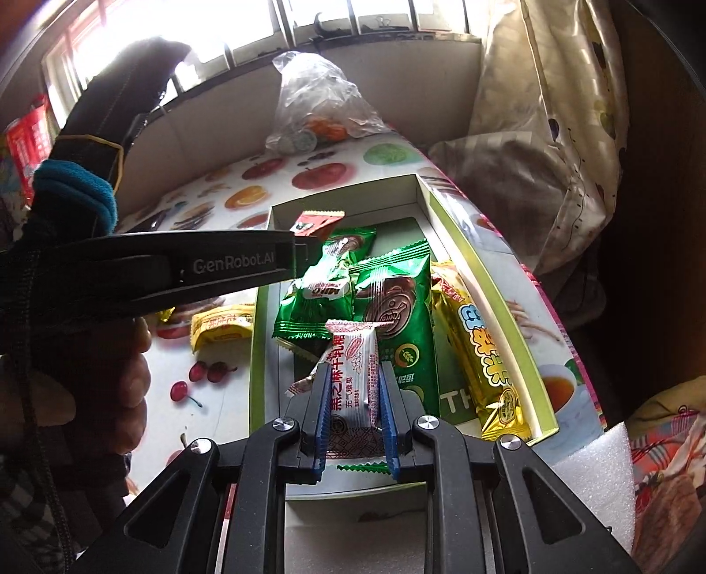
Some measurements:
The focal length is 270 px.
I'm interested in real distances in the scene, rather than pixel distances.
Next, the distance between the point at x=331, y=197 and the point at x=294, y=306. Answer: 12.7 centimeters
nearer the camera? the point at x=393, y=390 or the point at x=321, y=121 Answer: The point at x=393, y=390
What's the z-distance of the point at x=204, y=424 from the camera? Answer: 16.0 centimeters
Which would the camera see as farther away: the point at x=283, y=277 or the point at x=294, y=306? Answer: The point at x=294, y=306
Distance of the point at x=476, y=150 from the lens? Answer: 45.8 centimeters
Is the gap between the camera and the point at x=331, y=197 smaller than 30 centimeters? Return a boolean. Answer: True
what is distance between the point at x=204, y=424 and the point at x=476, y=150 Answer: 61.8 centimeters
